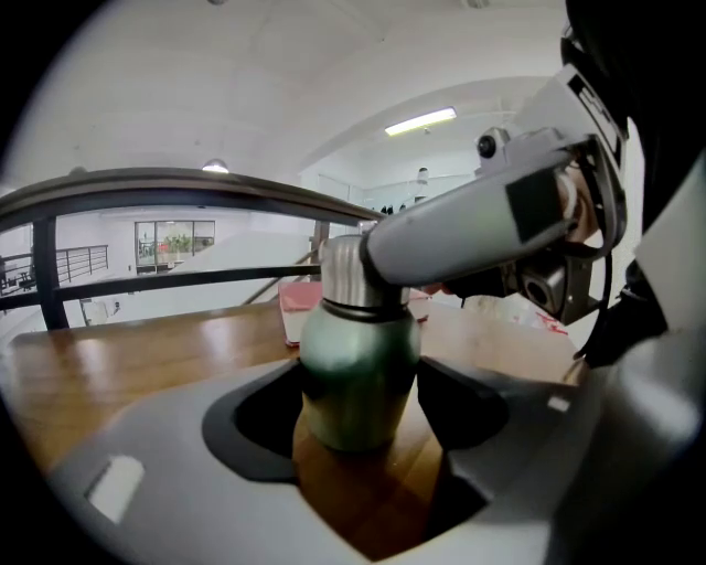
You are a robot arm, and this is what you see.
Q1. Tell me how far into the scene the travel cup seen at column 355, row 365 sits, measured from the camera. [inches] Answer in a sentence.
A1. The range from the camera to the travel cup seen at column 355, row 365 is 3.1 inches.

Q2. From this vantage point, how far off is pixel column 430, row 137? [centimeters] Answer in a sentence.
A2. Pixel column 430, row 137 has a depth from the camera of 236.8 centimeters.

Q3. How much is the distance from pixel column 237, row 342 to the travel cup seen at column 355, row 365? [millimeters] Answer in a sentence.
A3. Pixel column 237, row 342 and the travel cup seen at column 355, row 365 are 194 millimeters apart.

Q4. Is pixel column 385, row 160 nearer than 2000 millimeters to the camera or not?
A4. no

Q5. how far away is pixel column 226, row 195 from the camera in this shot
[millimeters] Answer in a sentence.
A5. Along the camera's viewing axis, pixel column 226, row 195 is 290 millimeters out.

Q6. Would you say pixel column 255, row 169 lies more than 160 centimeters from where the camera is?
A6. yes

